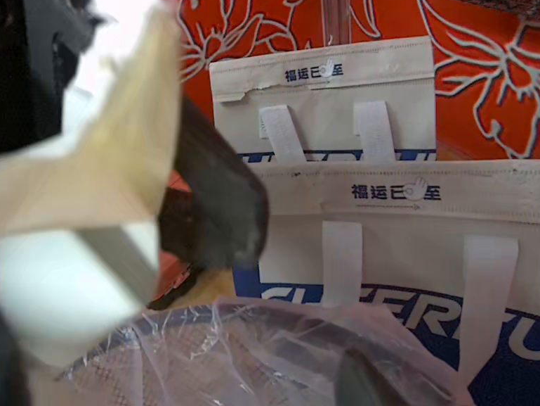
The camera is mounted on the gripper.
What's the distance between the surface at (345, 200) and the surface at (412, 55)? 16.3 cm
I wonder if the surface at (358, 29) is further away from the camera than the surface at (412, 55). yes
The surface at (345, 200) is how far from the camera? 33.5 cm
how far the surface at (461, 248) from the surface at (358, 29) 60.8 cm
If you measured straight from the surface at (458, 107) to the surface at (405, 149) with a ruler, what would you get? 34.9 cm
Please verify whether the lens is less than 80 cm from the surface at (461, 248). yes
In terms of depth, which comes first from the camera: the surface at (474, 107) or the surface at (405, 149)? the surface at (405, 149)
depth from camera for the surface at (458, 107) 75.0 cm
